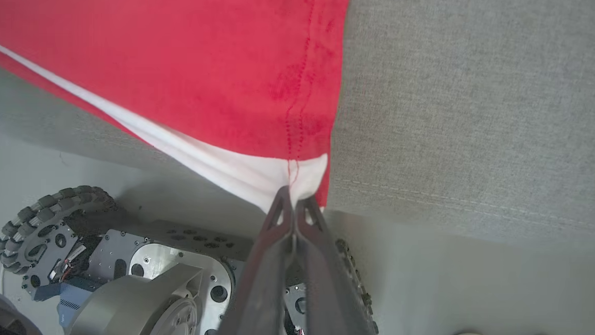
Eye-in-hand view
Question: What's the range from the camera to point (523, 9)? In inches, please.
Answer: 4.8

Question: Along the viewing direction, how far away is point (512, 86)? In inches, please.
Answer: 4.8

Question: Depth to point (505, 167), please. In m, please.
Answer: 0.131

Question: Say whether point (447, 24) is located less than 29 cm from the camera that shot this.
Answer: Yes.

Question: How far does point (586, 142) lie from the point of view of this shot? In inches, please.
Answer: 5.1

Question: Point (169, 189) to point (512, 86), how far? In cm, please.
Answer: 45.1

